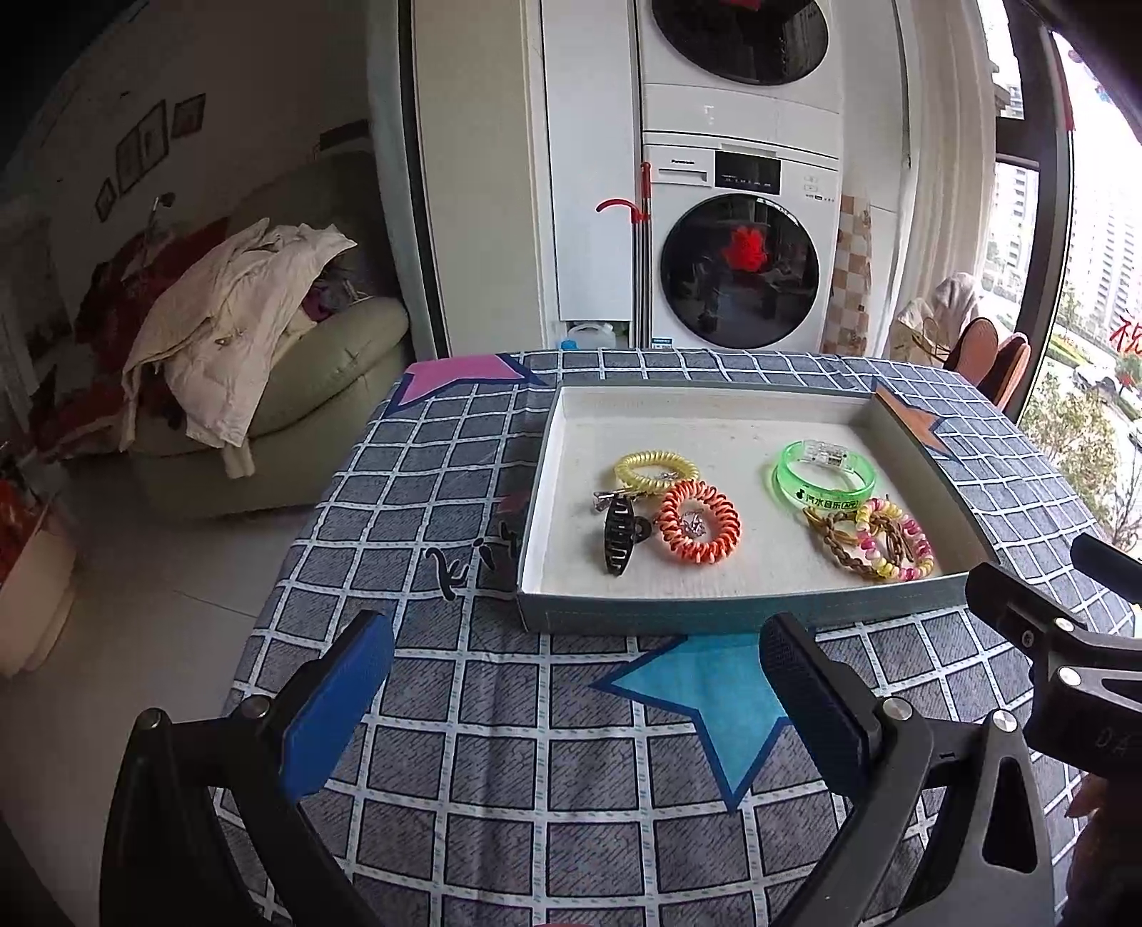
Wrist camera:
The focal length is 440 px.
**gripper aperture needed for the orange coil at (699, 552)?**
About 5.1 centimeters.

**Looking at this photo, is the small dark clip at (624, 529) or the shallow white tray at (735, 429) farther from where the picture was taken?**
The shallow white tray, I'd say.

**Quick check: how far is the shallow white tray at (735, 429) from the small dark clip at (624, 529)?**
Approximately 16.5 centimeters.

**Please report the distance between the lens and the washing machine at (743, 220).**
It's roughly 102.0 centimeters from the lens.

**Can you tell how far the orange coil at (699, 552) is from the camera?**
Depth: 23.4 centimeters.

